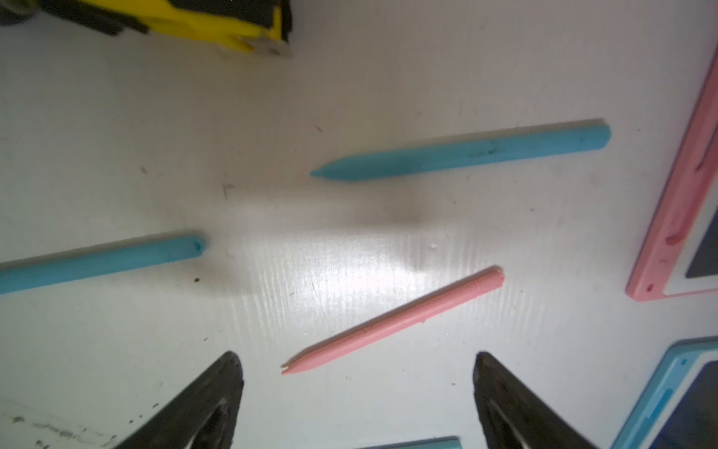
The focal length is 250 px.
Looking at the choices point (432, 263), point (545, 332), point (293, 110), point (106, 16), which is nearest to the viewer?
point (106, 16)

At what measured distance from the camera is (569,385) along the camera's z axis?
16.3 centimetres

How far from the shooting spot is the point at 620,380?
16.5cm

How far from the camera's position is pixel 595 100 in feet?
0.32

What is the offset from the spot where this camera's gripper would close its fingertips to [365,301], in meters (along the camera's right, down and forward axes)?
(0.003, -0.015, 0.027)

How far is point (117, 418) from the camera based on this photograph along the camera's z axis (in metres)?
0.14

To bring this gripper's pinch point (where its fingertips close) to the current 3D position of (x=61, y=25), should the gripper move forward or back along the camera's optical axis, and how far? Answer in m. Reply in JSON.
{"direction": "back", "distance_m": 0.020}

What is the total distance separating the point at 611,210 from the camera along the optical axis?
4.69 inches

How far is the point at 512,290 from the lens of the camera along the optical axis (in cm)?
13.0

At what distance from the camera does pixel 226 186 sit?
9.6cm

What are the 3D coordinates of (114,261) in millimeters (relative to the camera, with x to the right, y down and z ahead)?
(-98, 14, 100)

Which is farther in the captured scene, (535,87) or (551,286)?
(551,286)

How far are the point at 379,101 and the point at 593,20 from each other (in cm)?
8.1

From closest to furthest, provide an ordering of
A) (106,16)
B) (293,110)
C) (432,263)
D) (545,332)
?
(106,16) → (293,110) → (432,263) → (545,332)

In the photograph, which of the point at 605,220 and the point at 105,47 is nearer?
the point at 105,47

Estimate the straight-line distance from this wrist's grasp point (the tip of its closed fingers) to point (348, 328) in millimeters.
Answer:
33

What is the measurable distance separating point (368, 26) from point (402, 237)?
0.07 meters

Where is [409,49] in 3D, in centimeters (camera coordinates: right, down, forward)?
(1.8, -5.6, 8.7)

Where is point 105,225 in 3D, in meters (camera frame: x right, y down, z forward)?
(-0.098, 0.001, 0.097)

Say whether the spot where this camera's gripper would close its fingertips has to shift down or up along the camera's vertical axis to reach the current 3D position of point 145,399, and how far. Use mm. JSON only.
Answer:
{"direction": "down", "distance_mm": 37}

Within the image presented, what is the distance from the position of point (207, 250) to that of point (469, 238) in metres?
0.11

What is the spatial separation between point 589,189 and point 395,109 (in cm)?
9.8

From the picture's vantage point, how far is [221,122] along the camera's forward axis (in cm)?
8.8

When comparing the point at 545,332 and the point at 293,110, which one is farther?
the point at 545,332

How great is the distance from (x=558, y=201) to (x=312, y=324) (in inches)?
5.04

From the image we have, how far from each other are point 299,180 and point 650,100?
0.476ft

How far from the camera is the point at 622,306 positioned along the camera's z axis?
14.2cm
